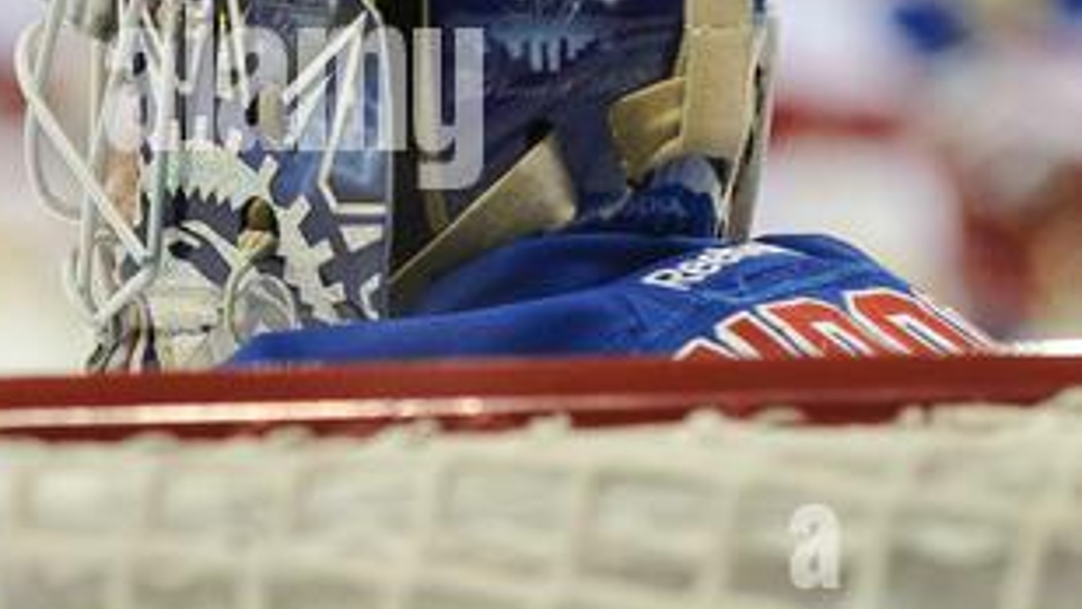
Before I do anything, I need to know how wide the helmet chin strap at [495, 218] is.
0.02 metres
What distance separates the helmet chin strap at [495, 218] from the blue jersey at [649, 306]?
0.14 metres
